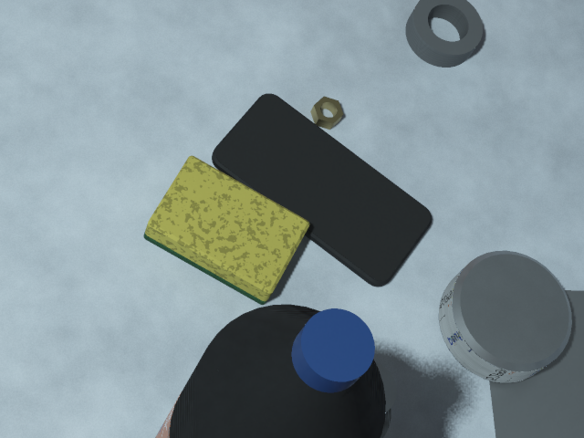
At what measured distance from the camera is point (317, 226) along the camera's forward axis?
2.781 feet

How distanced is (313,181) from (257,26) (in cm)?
13.1

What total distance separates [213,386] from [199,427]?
20mm

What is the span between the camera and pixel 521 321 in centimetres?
82.5

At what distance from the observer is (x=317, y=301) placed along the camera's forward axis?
0.835 metres

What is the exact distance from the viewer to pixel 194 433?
55.7cm

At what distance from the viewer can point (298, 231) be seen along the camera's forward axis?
82.4cm

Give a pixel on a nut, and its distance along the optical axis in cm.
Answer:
(328, 106), 89.1 cm

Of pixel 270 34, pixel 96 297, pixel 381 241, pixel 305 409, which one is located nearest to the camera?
pixel 305 409

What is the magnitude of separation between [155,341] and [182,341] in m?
0.018

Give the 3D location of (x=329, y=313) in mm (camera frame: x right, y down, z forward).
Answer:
(15, 37, 494)

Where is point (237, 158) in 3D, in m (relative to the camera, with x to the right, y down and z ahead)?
(-0.037, -0.041, 0.854)

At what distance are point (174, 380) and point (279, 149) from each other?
180 mm

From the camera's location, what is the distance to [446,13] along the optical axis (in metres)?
0.944

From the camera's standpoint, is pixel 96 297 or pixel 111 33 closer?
pixel 96 297

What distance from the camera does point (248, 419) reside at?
524 millimetres

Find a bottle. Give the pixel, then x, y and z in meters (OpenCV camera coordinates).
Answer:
[284,380], at (-0.003, 0.065, 0.508)

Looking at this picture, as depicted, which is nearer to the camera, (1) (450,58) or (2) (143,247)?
(2) (143,247)

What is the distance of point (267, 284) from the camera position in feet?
2.638
